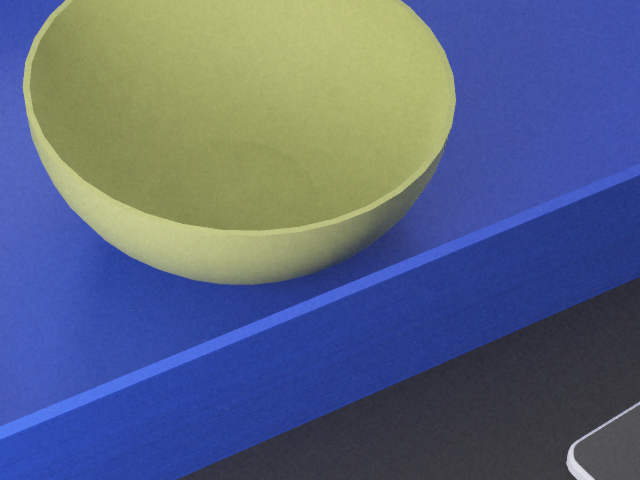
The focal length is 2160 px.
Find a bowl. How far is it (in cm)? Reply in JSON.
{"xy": [239, 127], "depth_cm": 107.4}
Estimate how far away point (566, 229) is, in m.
0.97
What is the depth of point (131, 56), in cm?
106.1
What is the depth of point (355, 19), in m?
1.06
